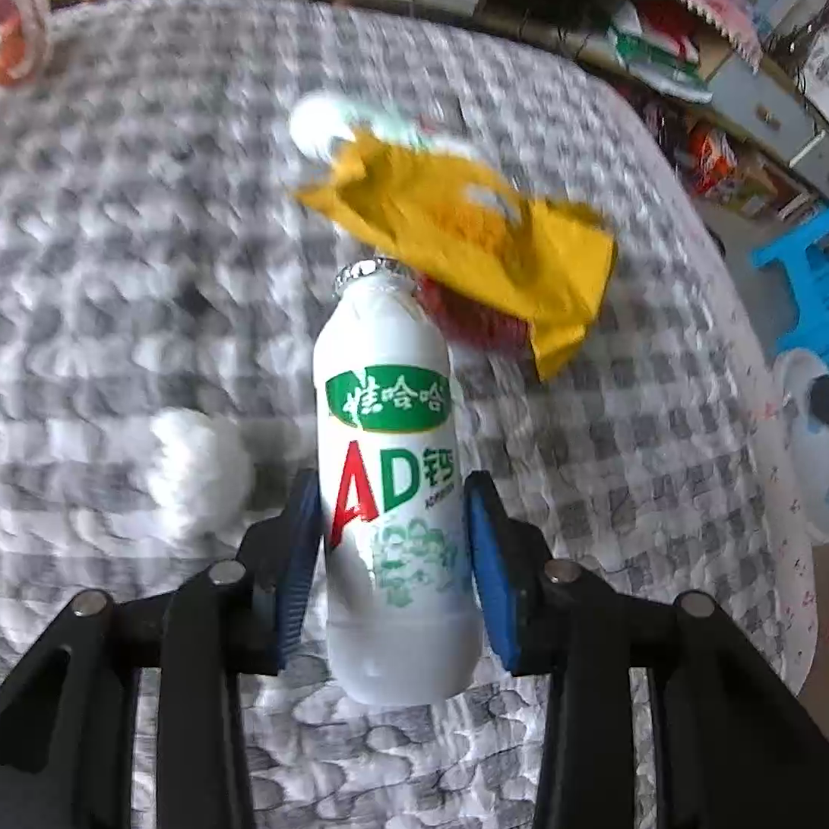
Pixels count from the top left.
Looking through the camera, the white AD milk bottle is about 9 centimetres away.
Looking at the yellow bag and the white tissue, the one further back is the yellow bag.
The physical width of the white AD milk bottle comes out to 3 centimetres.
